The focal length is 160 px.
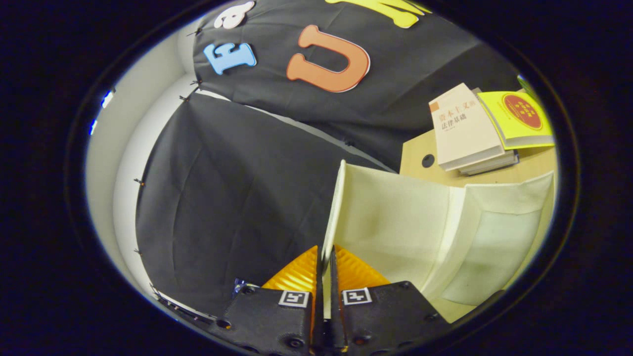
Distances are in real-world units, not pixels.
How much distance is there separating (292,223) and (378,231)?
729 mm

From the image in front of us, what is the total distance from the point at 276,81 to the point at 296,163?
52.5 centimetres

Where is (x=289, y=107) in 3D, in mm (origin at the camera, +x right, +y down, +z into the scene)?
(-181, -497, 799)

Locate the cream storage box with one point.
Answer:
(494, 246)

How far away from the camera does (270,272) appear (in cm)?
78.6

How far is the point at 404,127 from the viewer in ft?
1.991

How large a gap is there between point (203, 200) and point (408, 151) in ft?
3.628

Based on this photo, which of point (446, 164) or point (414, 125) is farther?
point (414, 125)

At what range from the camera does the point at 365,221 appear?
0.568 feet

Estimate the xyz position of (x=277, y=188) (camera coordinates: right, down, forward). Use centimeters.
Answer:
(-23.6, 2.5, 84.3)

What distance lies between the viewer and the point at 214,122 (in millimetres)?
810

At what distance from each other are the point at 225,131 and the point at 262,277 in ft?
3.393

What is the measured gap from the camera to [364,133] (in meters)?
0.774

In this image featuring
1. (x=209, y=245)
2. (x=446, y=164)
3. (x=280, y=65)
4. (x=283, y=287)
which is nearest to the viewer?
(x=283, y=287)

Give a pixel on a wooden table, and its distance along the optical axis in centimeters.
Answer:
(415, 148), 56.9 centimeters

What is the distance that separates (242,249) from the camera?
77.3cm

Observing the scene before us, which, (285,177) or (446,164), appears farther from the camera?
(285,177)

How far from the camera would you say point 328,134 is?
909 mm

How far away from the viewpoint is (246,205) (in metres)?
0.813
